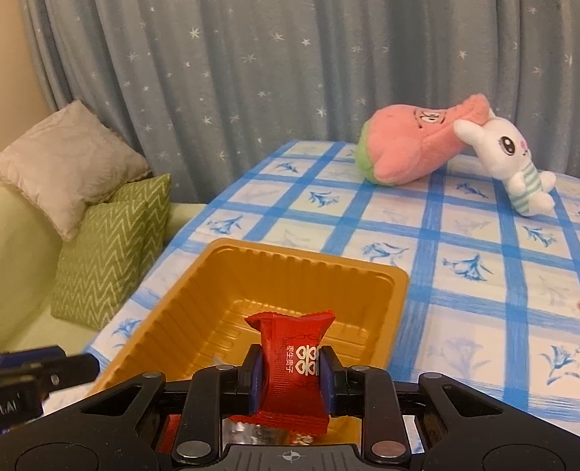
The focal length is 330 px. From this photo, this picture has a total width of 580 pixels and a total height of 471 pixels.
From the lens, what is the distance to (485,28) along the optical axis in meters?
0.46

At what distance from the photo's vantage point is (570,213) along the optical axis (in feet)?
1.39

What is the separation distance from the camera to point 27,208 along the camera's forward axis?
83.1cm

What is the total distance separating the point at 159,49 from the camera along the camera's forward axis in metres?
0.86

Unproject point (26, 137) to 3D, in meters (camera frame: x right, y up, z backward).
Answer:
(-0.872, 0.361, -0.820)

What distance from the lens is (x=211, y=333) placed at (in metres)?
0.34

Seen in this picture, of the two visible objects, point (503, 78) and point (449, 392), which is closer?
point (449, 392)

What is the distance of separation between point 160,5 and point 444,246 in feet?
3.17

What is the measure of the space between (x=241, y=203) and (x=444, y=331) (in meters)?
0.38

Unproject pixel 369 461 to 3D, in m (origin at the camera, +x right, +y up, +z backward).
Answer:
(0.015, -0.042, -0.050)

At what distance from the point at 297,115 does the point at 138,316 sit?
0.62 m

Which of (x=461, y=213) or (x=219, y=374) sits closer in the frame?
(x=219, y=374)

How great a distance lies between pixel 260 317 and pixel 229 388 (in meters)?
0.06

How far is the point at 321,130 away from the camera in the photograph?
789mm

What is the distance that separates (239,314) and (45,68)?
1.33 m

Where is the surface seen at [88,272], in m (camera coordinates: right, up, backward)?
(-0.558, -0.088, -0.794)

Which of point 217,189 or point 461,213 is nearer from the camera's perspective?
point 461,213

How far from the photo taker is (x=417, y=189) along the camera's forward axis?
0.53 m

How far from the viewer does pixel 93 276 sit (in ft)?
2.58

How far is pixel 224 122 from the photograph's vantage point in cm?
89.2

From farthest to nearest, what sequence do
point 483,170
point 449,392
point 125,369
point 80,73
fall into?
point 80,73 > point 483,170 > point 125,369 > point 449,392

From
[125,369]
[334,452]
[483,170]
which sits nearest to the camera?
[334,452]

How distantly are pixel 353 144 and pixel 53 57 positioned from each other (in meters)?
1.18
